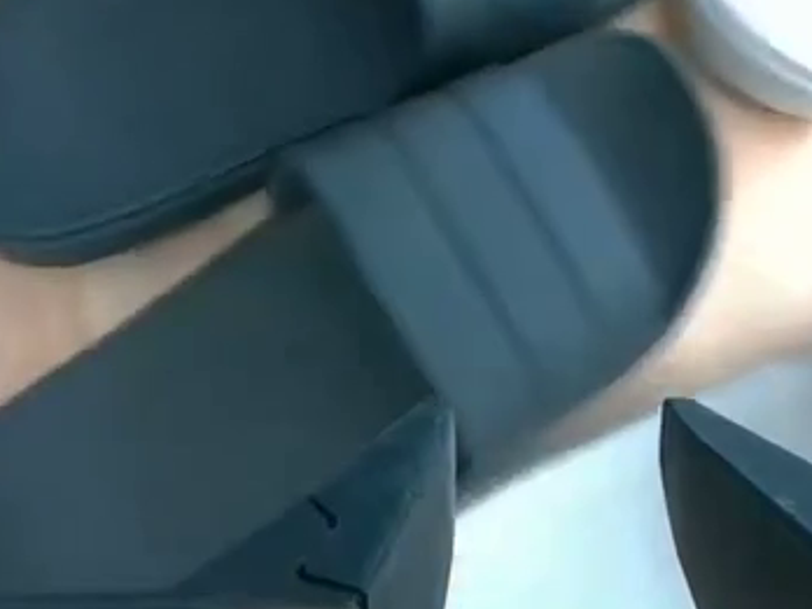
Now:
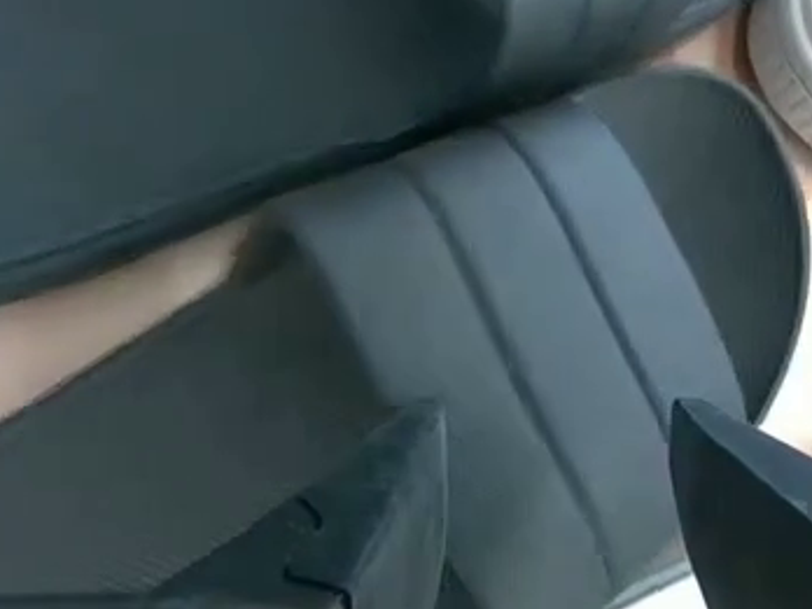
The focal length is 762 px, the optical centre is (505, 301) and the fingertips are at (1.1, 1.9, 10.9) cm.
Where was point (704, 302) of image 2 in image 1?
[629, 226]
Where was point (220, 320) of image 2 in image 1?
[263, 252]
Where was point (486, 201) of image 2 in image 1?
[449, 153]
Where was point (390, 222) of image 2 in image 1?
[376, 168]
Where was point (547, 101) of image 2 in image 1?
[499, 67]
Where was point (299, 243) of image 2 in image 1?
[313, 187]
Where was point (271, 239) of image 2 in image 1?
[292, 182]
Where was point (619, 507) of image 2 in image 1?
[558, 364]
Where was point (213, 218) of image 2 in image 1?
[258, 179]
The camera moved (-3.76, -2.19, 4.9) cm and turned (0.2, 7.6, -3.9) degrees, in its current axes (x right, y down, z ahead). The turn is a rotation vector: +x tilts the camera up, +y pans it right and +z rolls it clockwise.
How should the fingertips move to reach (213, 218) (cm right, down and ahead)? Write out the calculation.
Same point in image 1: (258, 179)
Lens distortion: small
With the camera's turn undone = (258, 179) rotated by (-0.2, -7.6, 3.9) degrees = (150, 154)
Parallax in y = 154 - 218 = -64 px
Pixels from centre = 154 - 301 = -147 px
Depth = (focal length * move down - pixels from centre * move ahead) / parallax = (762 * (-2.19) - (-147) * 4.9) / (-64) = (-1668.78 - (-720.3)) / (-64) = -948.48 / (-64) = 14.8 cm
Right of the camera = (x - centre x) * depth / focal length = (213 - 505) * 14.8 / 762 = -5.7 cm
Down from the camera = (y - centre y) * depth / focal length = (218 - 301) * 14.8 / 762 = -1.6 cm
From the fingertips = (right, down, depth) - fingertips = (-5.7, -1.6, 14.8) - (1.1, 1.9, 10.9) = (-6.8, -3.5, 3.9) cm
If I closed now, would that point be between the fingertips? no
